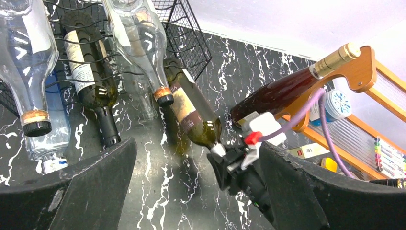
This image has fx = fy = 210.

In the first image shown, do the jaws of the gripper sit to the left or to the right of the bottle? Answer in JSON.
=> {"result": "left"}
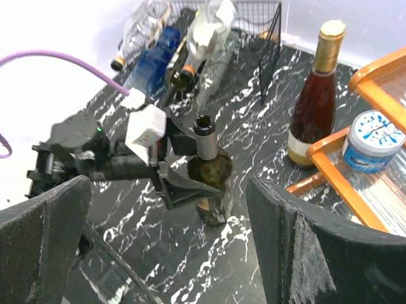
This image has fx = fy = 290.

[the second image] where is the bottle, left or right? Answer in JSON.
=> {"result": "right"}
